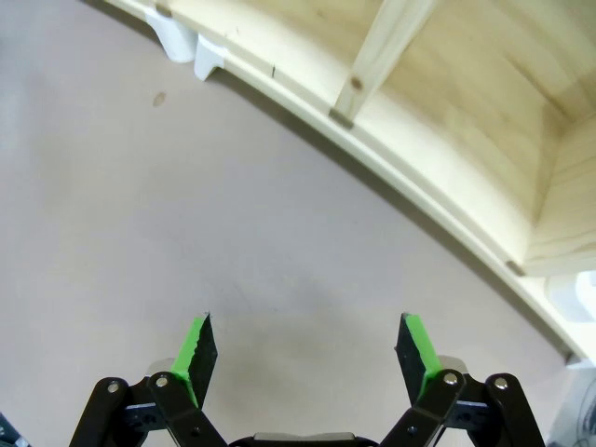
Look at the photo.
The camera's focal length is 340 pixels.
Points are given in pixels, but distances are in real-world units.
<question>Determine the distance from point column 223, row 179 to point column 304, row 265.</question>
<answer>101 millimetres</answer>
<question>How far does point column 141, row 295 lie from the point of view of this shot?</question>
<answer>254 millimetres</answer>
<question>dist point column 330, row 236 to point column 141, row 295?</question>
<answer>167 millimetres</answer>
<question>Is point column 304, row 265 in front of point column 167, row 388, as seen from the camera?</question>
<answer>No</answer>
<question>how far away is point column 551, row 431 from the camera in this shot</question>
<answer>286 millimetres</answer>
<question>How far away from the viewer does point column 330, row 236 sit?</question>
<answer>285 millimetres</answer>
